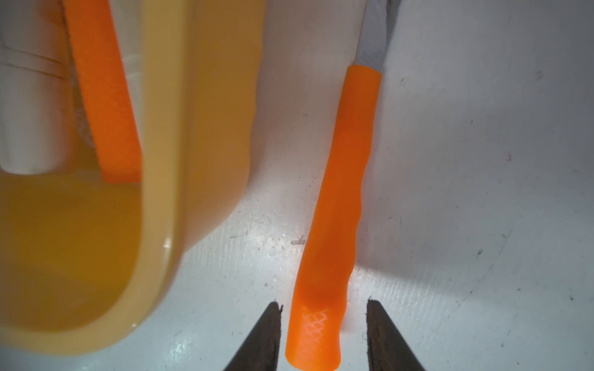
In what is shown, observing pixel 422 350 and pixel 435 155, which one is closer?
pixel 435 155

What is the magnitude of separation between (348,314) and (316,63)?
131 mm

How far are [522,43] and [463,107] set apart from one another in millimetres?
30

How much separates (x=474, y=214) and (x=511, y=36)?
0.243ft

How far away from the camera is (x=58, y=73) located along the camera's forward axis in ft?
0.305

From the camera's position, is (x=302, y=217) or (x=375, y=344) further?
(x=302, y=217)

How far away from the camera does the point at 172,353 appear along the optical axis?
0.498ft

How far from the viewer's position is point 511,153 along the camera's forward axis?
0.096 metres

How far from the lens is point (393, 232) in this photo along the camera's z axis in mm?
112

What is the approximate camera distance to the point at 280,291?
0.424 feet

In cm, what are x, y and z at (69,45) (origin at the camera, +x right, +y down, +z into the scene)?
(-10.2, -5.8, 9.1)

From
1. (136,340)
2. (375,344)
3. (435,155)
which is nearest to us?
(375,344)

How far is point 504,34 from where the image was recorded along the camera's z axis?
88 mm

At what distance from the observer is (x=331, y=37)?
0.097 metres

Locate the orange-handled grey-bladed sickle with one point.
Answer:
(346, 180)

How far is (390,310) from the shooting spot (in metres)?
0.122

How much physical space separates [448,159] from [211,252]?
140 mm

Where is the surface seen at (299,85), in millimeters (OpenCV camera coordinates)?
(-1, -48, 103)
